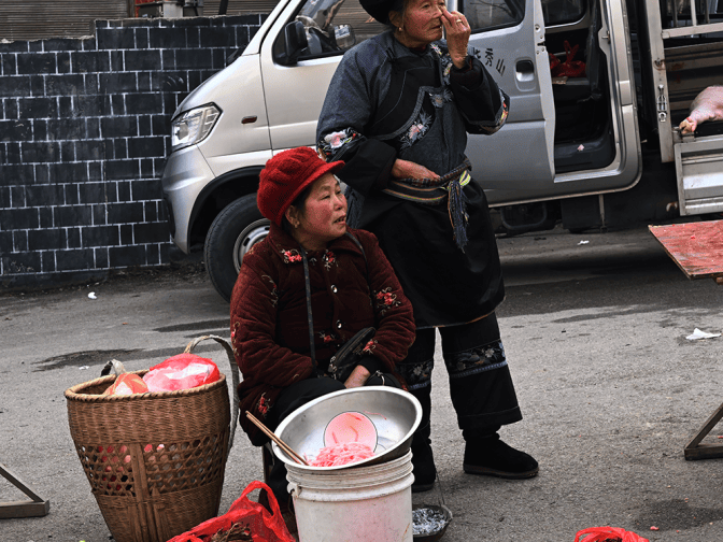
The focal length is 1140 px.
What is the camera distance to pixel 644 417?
5170 millimetres

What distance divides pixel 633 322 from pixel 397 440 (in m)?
3.98

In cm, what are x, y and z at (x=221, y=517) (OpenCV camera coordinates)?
(-46, 80, 367)

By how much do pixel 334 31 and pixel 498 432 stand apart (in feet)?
13.3

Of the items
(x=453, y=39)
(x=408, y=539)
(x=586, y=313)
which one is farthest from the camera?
(x=586, y=313)

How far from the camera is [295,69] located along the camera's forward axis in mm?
8189

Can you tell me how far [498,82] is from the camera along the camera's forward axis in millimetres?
7878

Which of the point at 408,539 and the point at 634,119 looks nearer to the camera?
the point at 408,539

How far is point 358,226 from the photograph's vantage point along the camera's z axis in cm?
431

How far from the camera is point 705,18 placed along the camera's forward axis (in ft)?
28.5

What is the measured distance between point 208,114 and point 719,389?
4441mm

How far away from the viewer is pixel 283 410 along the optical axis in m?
3.76

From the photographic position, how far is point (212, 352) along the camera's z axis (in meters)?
7.54

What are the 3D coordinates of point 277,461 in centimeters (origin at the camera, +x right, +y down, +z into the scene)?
(-30, 68, 403)

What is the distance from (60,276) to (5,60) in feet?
6.67

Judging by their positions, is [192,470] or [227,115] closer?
[192,470]

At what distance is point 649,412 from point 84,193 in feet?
22.2

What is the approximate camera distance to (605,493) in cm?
428

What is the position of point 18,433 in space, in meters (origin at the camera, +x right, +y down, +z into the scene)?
(-1.77, 0.84, 5.85)

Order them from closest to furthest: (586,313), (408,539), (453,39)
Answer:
(408,539)
(453,39)
(586,313)

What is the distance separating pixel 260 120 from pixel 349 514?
17.5 feet

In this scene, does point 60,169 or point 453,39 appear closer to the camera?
point 453,39

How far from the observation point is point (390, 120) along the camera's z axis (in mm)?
4270
